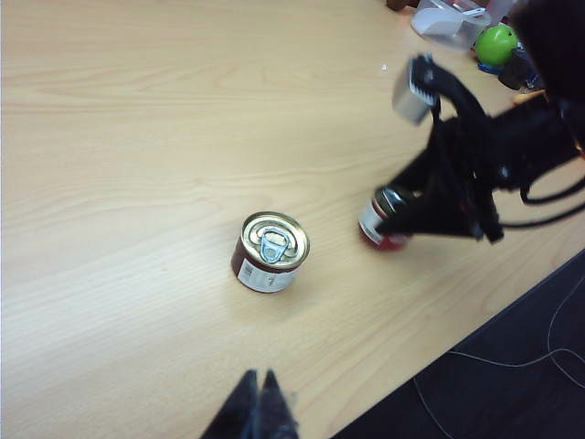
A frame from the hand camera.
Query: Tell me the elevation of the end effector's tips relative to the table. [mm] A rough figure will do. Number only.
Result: 177
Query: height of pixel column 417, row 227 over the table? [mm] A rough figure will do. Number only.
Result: 65
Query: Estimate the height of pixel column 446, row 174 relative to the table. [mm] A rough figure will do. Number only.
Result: 121
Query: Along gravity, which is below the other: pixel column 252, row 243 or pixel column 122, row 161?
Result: pixel column 122, row 161
